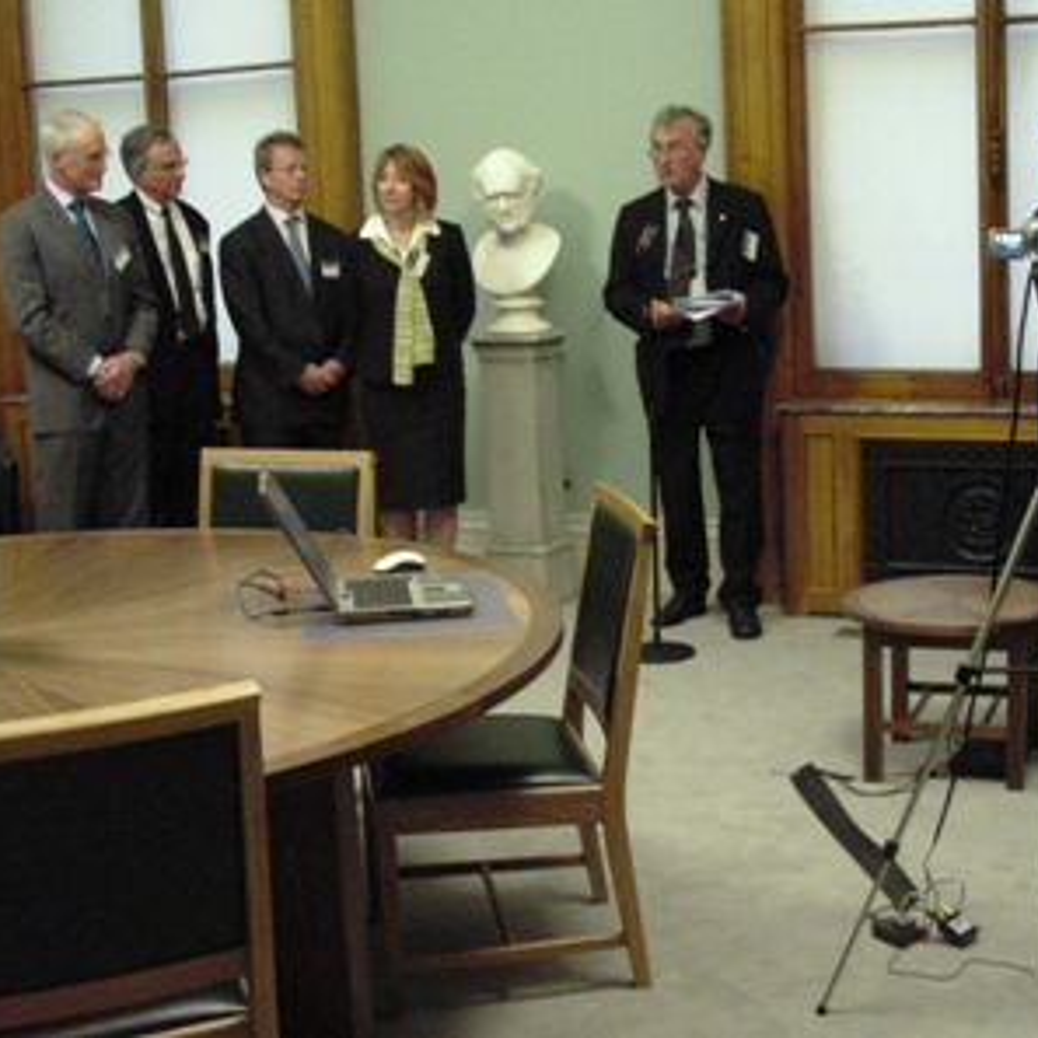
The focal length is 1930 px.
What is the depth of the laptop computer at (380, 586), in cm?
323.4
